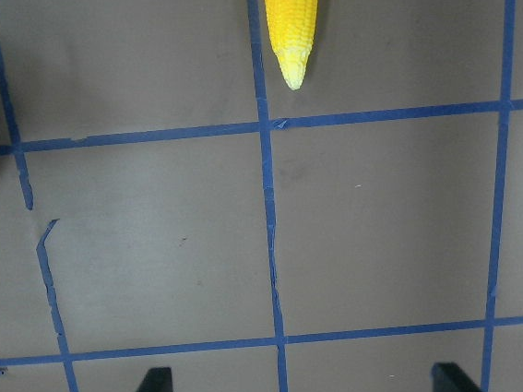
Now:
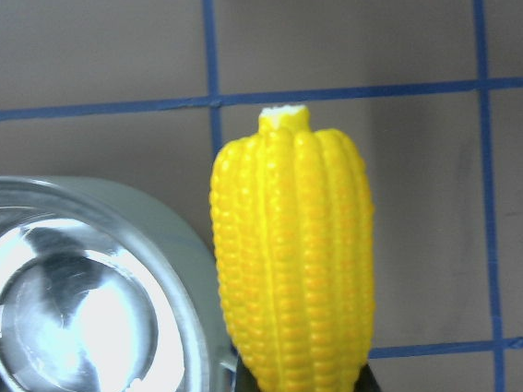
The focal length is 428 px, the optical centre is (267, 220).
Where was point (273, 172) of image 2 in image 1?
out of view
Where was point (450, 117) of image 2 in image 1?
out of view
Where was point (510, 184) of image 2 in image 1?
out of view
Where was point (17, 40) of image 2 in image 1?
out of view
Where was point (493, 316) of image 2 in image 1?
[259, 98]
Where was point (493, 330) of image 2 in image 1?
[260, 112]
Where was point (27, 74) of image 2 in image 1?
out of view
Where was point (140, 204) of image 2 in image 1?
out of view
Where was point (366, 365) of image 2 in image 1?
on the gripper
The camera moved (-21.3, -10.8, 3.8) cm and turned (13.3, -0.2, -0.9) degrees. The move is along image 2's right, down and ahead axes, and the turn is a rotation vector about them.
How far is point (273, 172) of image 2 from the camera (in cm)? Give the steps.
Match in image 1: out of view, so can't triangulate
Depth by eye ≈ 12.4 cm
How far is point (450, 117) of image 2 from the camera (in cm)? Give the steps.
Match in image 1: out of view, so can't triangulate
Depth by eye ≈ 38.4 cm
